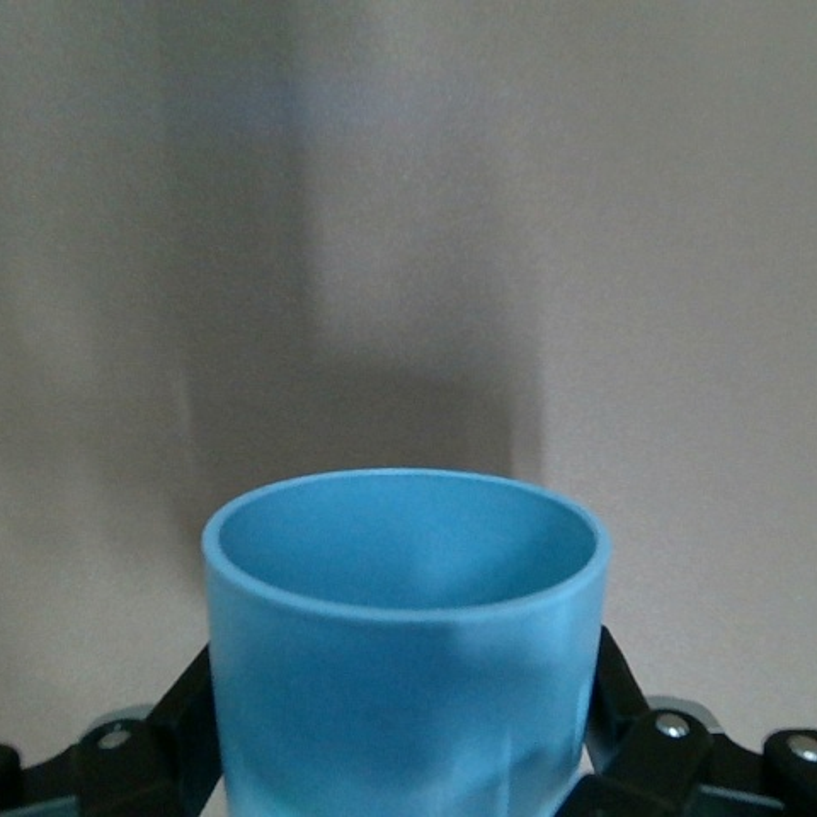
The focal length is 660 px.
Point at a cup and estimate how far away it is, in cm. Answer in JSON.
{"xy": [405, 613], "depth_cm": 10.0}
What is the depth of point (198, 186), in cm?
17.1
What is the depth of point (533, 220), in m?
0.18
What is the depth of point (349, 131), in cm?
17.7
